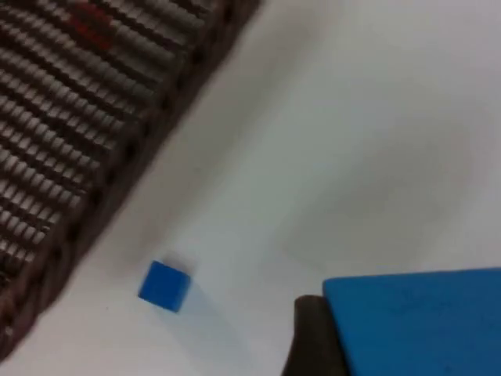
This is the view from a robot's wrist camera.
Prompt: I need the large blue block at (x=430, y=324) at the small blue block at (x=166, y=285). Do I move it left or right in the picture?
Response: Left.

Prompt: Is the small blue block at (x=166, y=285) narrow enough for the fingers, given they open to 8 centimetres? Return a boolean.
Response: True

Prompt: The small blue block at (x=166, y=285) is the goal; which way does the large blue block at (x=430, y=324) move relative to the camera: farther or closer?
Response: Farther.

